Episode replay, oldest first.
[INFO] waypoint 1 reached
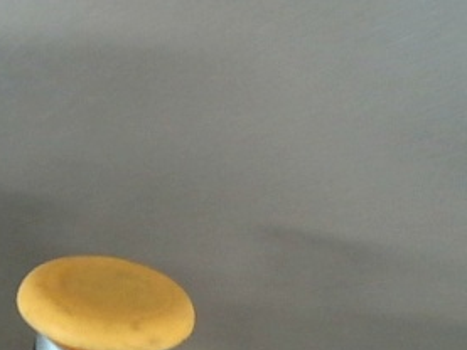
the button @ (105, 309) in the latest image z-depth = 6 inches
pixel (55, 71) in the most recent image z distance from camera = 9 inches
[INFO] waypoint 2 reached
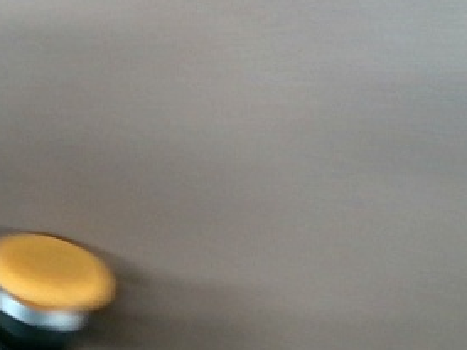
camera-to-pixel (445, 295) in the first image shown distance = 9 inches
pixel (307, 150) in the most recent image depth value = 8 inches
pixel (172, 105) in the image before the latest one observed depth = 9 inches
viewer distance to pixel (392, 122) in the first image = 9 inches
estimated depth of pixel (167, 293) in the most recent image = 9 inches
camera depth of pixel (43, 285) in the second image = 8 inches
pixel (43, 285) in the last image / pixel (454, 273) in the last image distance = 5 inches
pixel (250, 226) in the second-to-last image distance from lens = 9 inches
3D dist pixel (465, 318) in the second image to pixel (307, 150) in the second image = 3 inches
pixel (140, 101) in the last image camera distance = 8 inches
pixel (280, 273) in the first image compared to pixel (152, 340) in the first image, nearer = pixel (152, 340) in the first image
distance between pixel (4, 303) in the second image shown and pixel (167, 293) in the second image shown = 2 inches
